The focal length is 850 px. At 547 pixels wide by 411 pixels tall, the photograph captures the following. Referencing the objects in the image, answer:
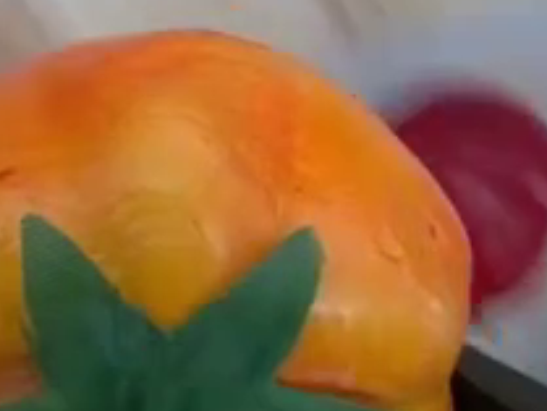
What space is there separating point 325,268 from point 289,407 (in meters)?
0.01

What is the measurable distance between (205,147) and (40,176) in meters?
0.02

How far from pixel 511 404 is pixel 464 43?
0.22 metres

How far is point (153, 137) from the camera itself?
0.263ft

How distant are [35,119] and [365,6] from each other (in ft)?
0.67

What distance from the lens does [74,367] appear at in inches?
2.96

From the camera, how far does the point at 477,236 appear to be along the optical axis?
0.23m

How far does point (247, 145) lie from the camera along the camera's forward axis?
0.272 feet

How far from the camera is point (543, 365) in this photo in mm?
346

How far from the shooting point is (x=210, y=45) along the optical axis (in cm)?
9.2

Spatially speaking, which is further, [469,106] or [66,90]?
[469,106]

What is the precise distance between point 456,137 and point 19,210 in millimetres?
161

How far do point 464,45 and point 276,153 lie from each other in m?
0.22

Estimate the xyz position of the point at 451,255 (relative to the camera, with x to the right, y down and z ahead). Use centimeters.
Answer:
(1.7, 0.5, 9.3)

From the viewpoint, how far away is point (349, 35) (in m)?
0.27

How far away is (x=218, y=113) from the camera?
8.4cm

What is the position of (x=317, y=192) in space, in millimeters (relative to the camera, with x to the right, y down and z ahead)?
(4, -1, 84)

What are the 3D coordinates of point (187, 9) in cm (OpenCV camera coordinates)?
(-2.6, -5.7, 24.9)

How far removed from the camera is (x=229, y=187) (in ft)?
0.26
